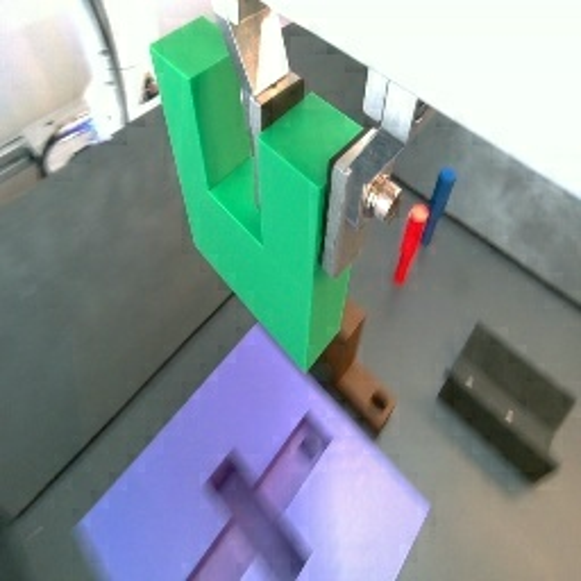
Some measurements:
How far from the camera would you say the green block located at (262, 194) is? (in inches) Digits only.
5.9
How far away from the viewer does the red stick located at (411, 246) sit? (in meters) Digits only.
0.468
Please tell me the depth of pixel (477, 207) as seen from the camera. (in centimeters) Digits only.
56.0
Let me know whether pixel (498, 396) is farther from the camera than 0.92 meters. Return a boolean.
false
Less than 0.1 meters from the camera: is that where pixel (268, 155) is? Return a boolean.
false
